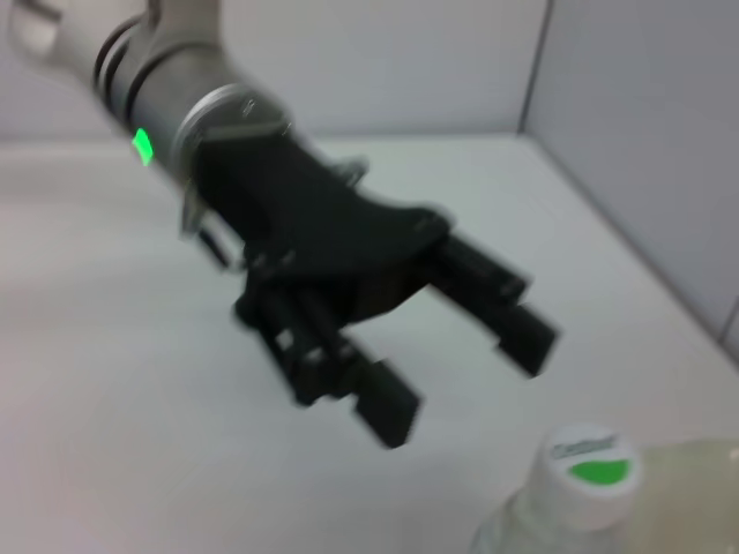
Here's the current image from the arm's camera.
Prompt: Estimate the true distance between the point at (640, 154) and the point at (349, 489). I need it in centimeters. Round it.
Response: 43 cm

Prompt: What's the depth of the point at (495, 49) in this frame, in centimeters? Round it.
Response: 79 cm

Prompt: Which is at a greater distance from the camera, the point at (649, 453) or the point at (640, 154)?
Response: The point at (640, 154)

Prompt: Looking from the camera, how much further away is the point at (447, 177) than the point at (622, 351), in centimeters? Round it.
Response: 19 cm

Prompt: Distance of the point at (349, 489) from the lens, in centimeters? Round it.
Response: 41 cm

Prompt: Depth of the point at (508, 298) from the viewer, in centimeters? Round it.
Response: 27 cm

